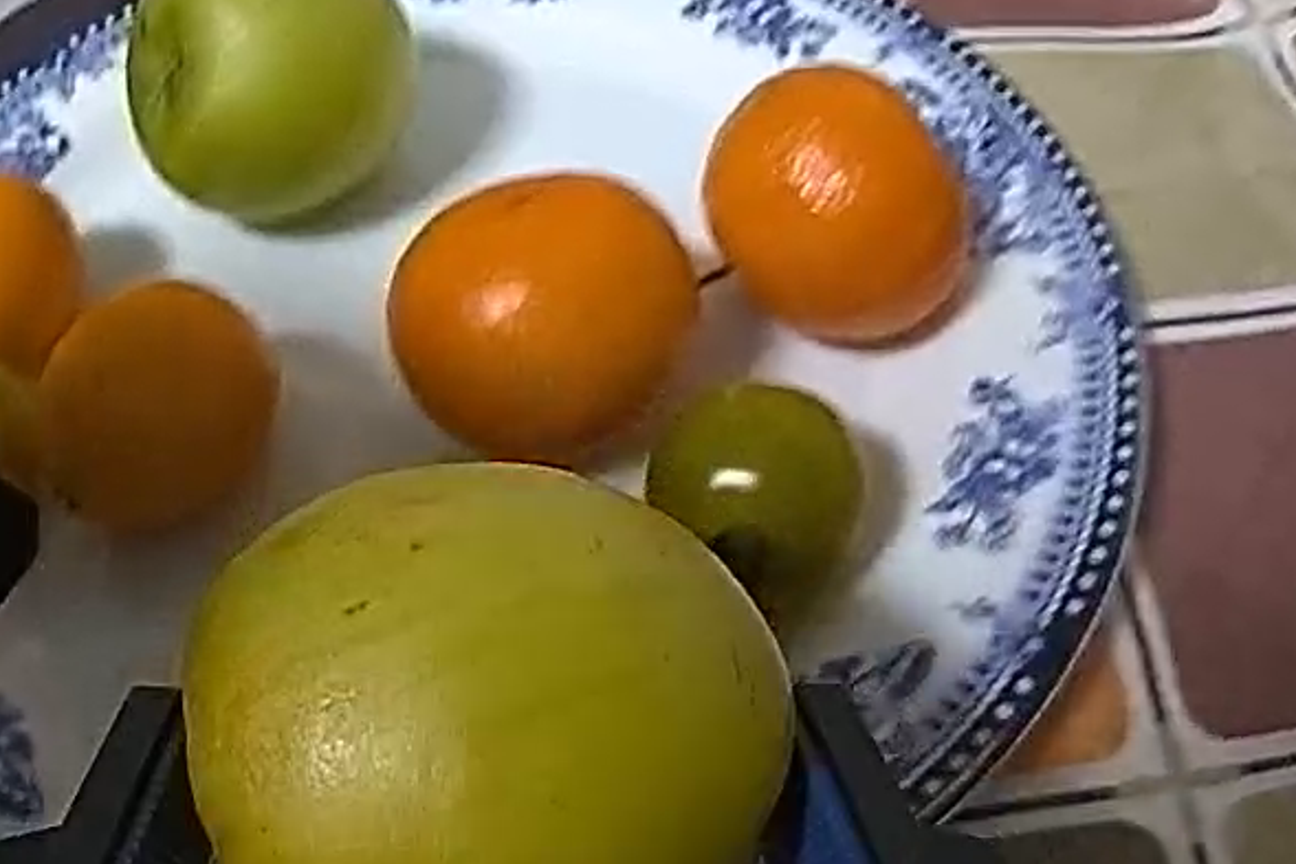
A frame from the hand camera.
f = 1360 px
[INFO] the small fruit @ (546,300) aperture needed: 4.1cm
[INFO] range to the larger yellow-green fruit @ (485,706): 9.3cm
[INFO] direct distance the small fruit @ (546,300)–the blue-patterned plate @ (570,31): 10.0cm
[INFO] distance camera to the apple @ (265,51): 20.6cm
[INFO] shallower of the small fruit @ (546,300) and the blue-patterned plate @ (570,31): the small fruit
